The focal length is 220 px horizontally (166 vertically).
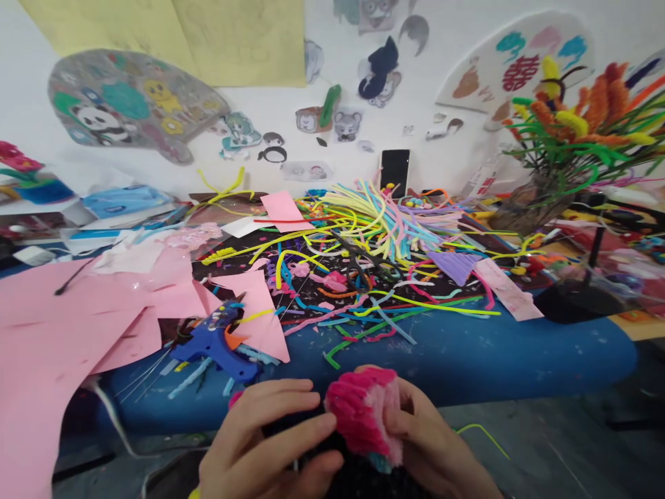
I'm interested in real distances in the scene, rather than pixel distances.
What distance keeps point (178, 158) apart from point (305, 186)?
312mm

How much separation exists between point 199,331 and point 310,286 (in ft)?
0.562

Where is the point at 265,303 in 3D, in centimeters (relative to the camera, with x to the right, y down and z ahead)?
(-9.9, 10.5, 31.7)

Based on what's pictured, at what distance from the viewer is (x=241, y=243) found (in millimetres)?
440

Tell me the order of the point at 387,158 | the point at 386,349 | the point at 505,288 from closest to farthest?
the point at 386,349, the point at 505,288, the point at 387,158

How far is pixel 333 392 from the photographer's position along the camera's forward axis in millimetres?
147

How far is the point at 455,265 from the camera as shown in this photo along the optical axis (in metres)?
0.383

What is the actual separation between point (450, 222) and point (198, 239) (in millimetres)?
501

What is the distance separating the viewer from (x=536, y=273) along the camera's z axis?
16.02 inches

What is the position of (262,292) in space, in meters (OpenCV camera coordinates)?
(-0.108, 0.088, 0.333)

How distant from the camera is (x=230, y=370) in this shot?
0.238 meters

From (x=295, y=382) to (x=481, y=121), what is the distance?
2.551ft

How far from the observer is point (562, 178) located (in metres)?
0.439

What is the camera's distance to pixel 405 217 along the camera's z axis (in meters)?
0.436

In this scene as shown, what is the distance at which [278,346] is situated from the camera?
271 millimetres

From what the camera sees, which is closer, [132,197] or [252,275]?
[252,275]

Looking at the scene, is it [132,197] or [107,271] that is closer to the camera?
[107,271]

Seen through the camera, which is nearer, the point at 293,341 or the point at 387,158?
the point at 293,341

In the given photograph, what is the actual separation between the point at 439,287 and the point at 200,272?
419mm

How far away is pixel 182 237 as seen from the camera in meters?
0.419

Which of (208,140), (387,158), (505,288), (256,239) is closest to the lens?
(505,288)

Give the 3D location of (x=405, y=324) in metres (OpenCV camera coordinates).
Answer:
(0.104, 0.142, 0.313)

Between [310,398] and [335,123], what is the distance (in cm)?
63.0
